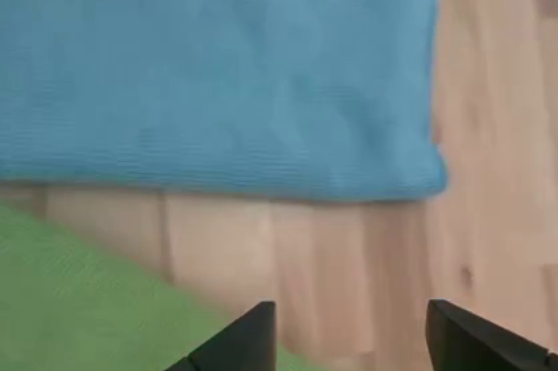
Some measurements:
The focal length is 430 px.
Operator: Please report the left/right offset of the blue cloth seen at column 253, row 97 from the gripper. I need it in cm. Return JSON. Positive means right.
Robot: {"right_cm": -3.6}
Operator: Estimate how much forward motion is left before the fingertips come level with the blue cloth seen at column 253, row 97. I need it in cm. Return JSON.
Robot: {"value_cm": 10.8}
Operator: Identify whether the end effector should move up or down in the wrist image to point at the blue cloth seen at column 253, row 97. Return JSON.
Robot: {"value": "up"}
